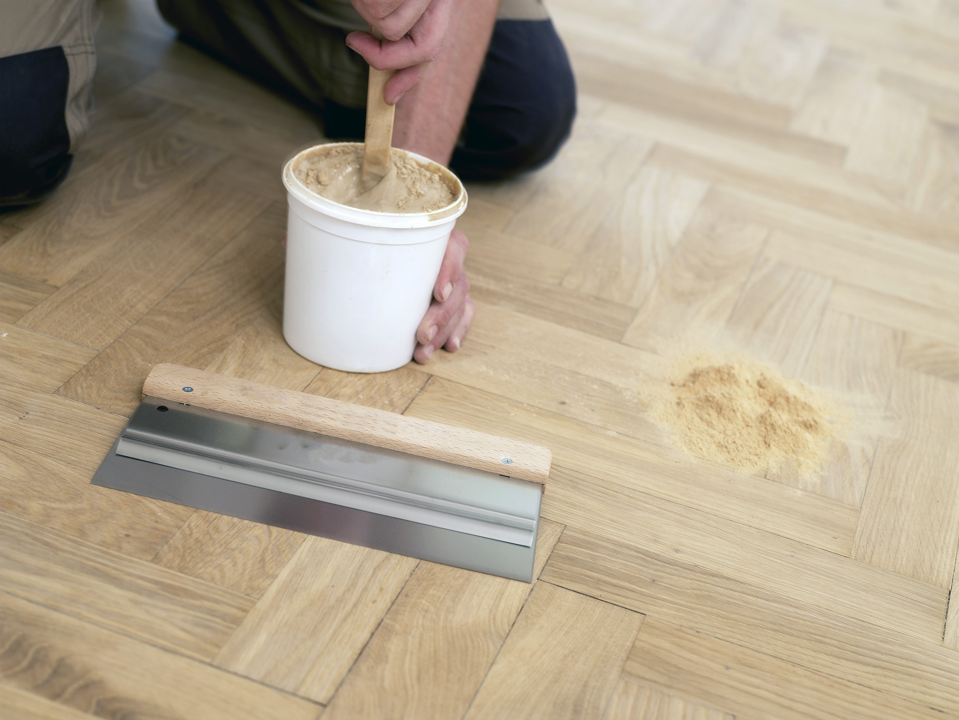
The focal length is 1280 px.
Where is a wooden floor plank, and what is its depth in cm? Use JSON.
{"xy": [648, 467], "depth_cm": 89.3}
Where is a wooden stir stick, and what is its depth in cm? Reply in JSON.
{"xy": [376, 127], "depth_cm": 85.4}
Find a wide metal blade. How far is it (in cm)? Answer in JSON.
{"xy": [326, 486], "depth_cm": 82.1}
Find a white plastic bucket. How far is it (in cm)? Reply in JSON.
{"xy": [360, 275], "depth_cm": 85.8}
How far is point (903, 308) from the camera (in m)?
1.113
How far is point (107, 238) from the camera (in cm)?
99.1
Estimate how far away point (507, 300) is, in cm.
102.7
